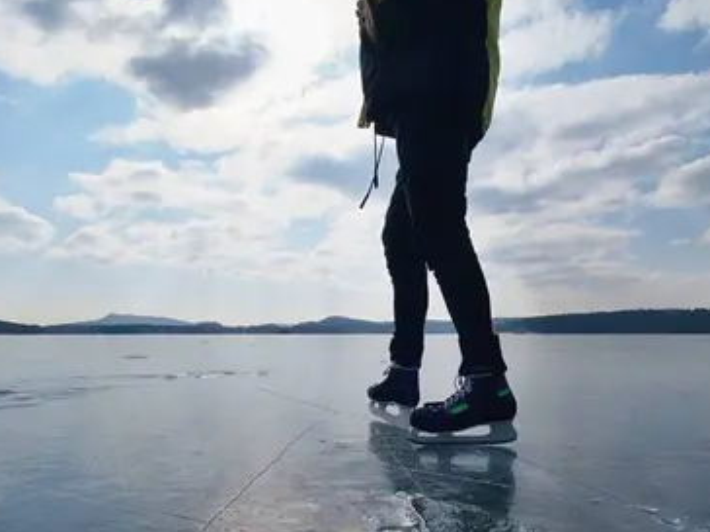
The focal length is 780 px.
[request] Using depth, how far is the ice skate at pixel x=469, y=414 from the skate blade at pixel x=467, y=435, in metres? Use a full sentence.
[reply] From the ice skate at pixel x=469, y=414 to the skate blade at pixel x=467, y=435 it is 0.06 metres.
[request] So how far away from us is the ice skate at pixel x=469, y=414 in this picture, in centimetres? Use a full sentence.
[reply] The estimated depth of the ice skate at pixel x=469, y=414 from the camera is 199 centimetres.
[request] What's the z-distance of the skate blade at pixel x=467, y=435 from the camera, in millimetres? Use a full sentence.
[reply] From the lens, the skate blade at pixel x=467, y=435 is about 2020 millimetres away.
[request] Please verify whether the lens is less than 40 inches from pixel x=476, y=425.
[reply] no
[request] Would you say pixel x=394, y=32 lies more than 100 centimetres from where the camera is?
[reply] yes
